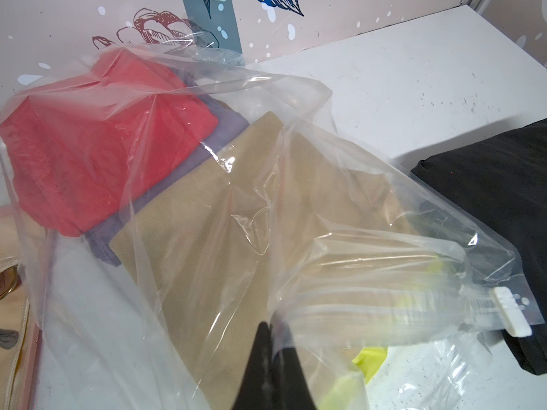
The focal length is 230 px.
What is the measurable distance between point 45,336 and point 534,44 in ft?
3.233

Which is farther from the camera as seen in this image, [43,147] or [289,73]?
[289,73]

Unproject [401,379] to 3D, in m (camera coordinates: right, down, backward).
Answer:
(0.140, 0.180, -0.259)

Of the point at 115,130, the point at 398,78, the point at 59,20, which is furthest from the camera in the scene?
the point at 398,78

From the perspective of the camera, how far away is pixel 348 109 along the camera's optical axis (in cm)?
41.8

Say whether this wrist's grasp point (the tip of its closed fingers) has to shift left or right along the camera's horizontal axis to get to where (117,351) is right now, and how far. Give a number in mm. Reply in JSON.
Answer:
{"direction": "left", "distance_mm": 185}

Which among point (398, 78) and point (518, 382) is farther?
point (398, 78)

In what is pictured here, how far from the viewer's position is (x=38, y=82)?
0.400 meters

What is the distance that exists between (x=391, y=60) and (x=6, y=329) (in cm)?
73.4

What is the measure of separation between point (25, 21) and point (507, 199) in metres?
0.704

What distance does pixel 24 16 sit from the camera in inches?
13.11

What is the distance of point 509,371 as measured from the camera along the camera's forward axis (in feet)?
0.853

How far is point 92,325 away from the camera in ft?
0.937

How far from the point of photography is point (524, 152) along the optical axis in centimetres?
31.8

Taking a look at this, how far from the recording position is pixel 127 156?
0.905 ft

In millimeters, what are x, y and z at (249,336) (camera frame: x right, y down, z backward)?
(-22, 112, -210)

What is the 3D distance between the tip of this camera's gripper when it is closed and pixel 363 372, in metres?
0.195

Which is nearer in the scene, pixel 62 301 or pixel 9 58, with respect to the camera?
pixel 62 301

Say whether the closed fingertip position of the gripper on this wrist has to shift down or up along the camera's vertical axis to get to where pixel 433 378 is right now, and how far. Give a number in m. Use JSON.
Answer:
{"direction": "down", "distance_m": 0.129}

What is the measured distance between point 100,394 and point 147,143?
0.273 m

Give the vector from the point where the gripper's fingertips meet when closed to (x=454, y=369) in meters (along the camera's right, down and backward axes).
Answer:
(0.202, 0.122, -0.165)

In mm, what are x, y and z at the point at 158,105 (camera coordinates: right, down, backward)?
(-149, -120, -292)

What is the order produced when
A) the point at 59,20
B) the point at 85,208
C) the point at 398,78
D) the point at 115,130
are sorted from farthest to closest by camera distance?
1. the point at 398,78
2. the point at 59,20
3. the point at 115,130
4. the point at 85,208

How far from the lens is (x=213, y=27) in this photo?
0.432 meters

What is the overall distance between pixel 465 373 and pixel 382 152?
28.3 centimetres

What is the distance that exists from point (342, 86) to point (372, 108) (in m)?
0.072

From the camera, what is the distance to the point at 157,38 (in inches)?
16.27
